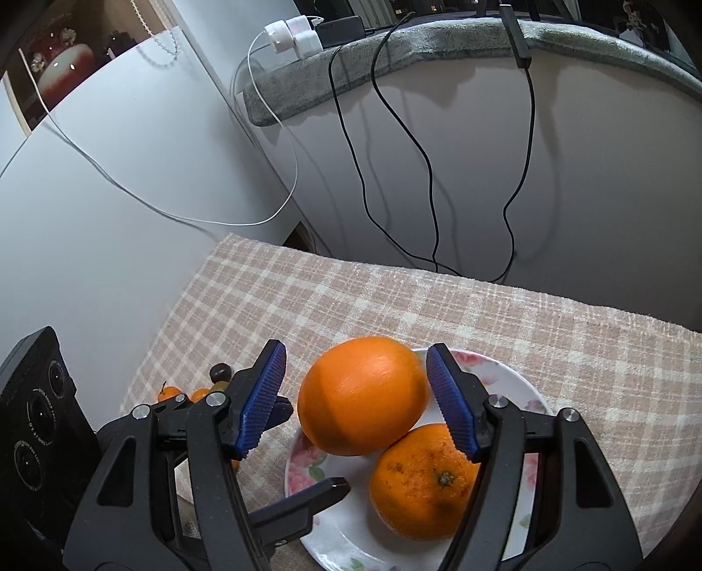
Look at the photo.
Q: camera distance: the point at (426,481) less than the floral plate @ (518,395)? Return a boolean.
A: True
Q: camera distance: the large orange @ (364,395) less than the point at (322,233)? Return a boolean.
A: True
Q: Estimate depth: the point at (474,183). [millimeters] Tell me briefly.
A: The depth of the point at (474,183) is 329 mm.
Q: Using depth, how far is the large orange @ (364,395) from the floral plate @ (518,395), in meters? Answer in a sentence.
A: The segment joining the large orange @ (364,395) and the floral plate @ (518,395) has a length of 0.098 m.
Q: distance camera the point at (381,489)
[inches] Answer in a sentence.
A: The point at (381,489) has a depth from the camera of 4.2 in.
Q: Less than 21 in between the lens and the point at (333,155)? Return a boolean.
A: True
